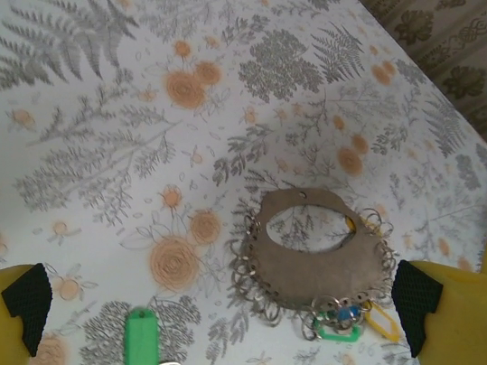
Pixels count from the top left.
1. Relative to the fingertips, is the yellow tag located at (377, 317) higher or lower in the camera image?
Lower.
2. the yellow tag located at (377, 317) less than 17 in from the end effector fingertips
Yes.
